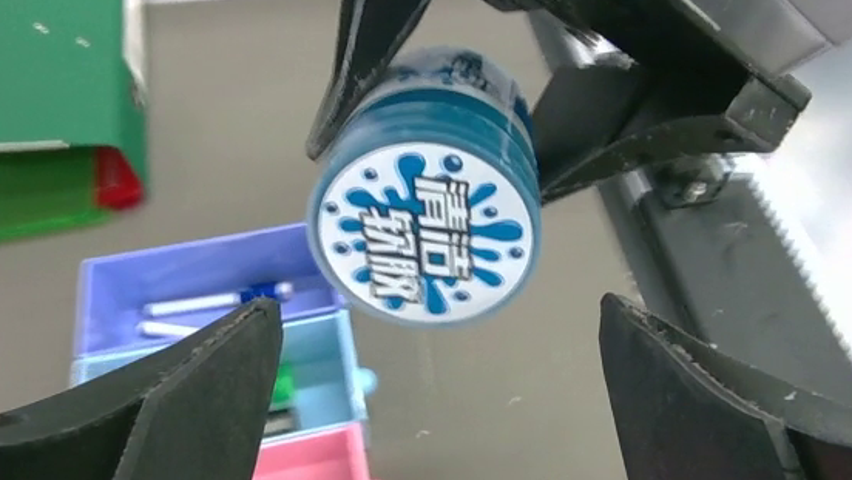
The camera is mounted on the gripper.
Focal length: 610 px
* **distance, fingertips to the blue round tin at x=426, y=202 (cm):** 2.9
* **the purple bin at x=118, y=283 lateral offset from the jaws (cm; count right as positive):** -23.0
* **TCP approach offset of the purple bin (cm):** 16.8
